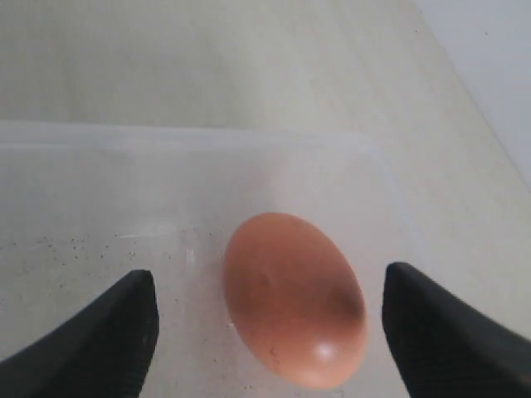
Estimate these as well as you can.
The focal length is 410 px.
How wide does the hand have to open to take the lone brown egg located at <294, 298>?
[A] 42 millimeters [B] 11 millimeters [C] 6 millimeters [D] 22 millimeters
A
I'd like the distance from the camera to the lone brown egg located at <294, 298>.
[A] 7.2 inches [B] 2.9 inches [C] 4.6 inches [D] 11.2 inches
C
